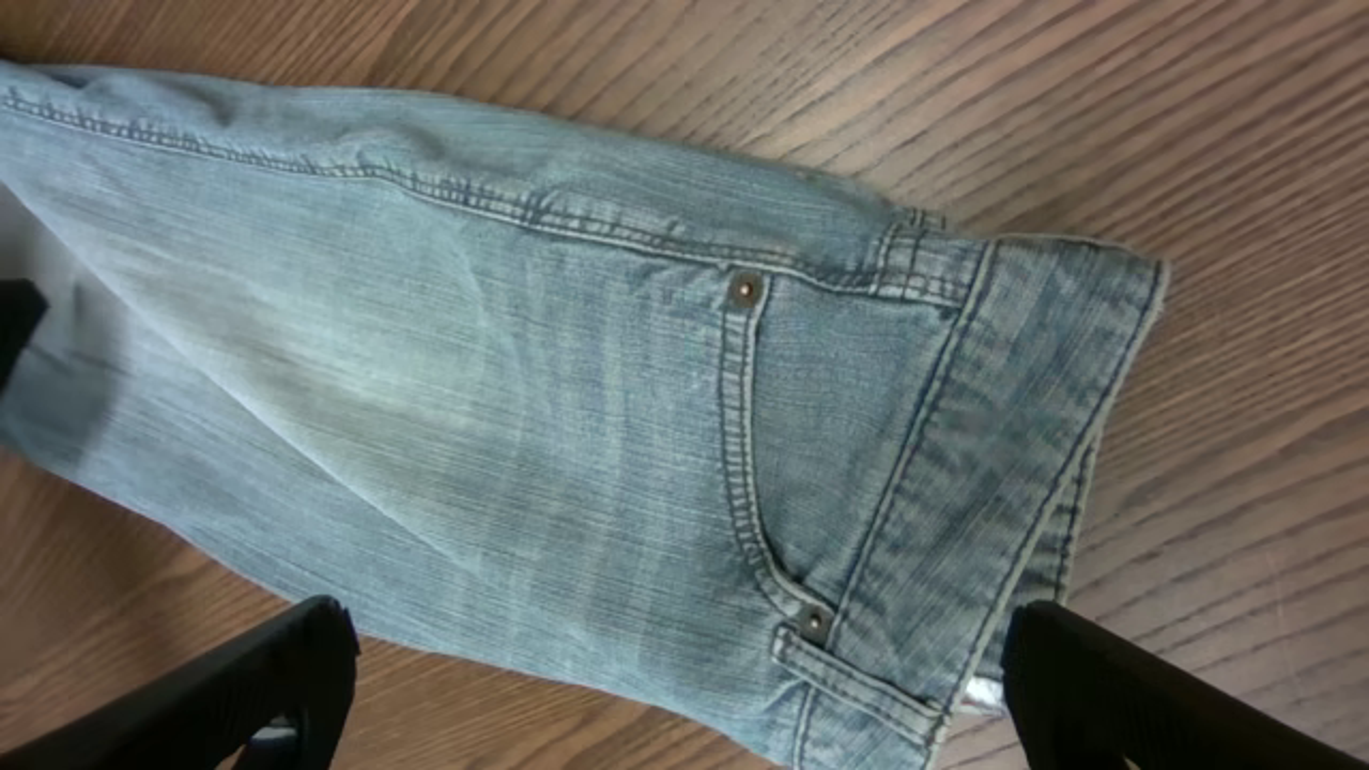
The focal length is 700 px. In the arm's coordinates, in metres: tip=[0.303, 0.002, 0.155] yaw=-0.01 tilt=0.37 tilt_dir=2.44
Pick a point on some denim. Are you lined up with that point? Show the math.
Denim: at (563, 386)
Spot straight below the gripper: (807, 398)
Gap right in the picture: about -0.096 m
Gap up in the picture: about -0.003 m
Picture right, in the arm's axes = (cos(yaw), sin(yaw)) = (cos(-0.01), sin(-0.01)) = (1.000, -0.010)
Picture up, in the arm's axes = (-sin(yaw), cos(yaw)) = (0.010, 1.000)
Move = gap right * picture right + gap up * picture up = -0.096 * (1.000, -0.010) + (-0.003) * (0.010, 1.000) = (-0.096, -0.002) m
New position = tip + move = (0.303, 0.002) + (-0.096, -0.002) = (0.207, 0.000) m
Length of the move = sqrt((-0.096)^2 + (-0.002)^2) = 0.096 m
Lined up (within 0.02 m)? 0.096 >= 0.02, so no
